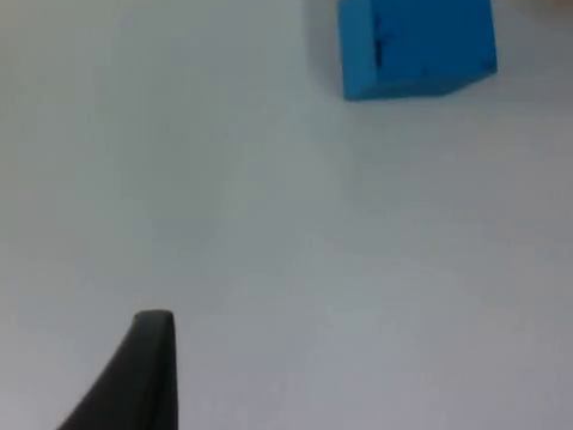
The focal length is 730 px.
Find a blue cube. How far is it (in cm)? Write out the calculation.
Position in the image: (418, 35)
Opposite edges: (339, 33), (492, 22)
Apparent size = √((492 − 339)² + (33 − 22)²) = 153 px
Physical size ≈ 6.7 cm
Distance = focal length × physical size / apparent size = 730 × 6.7 / 153 = 32.0 cm
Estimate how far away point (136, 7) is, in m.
0.353
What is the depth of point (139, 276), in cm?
32.9
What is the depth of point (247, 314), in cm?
32.7
